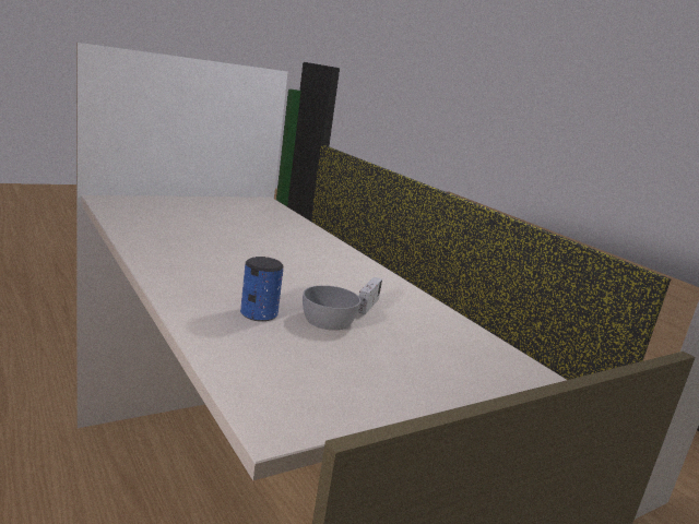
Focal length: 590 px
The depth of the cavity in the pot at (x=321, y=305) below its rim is 0.050 meters.
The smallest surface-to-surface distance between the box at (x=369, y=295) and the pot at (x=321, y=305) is 0.024 meters.
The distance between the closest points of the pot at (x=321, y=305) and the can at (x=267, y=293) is 0.044 meters.
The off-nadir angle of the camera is 72°.
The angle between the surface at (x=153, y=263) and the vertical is 90°.
